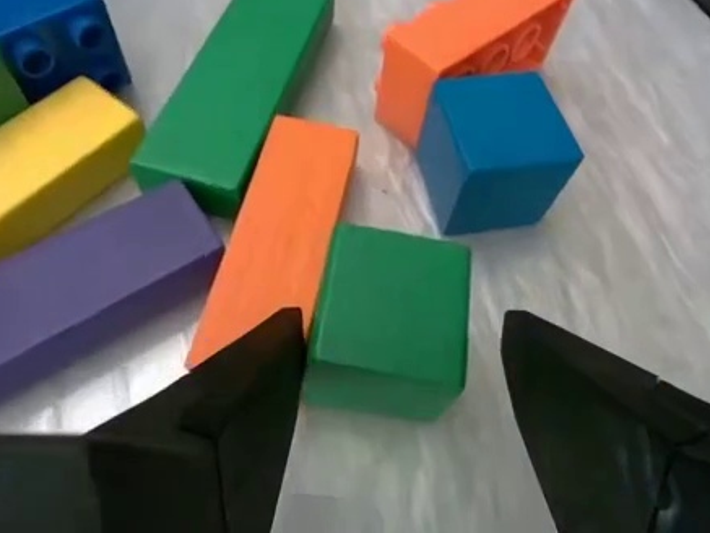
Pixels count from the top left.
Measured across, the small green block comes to 3.0 cm.
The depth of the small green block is 10.1 cm.
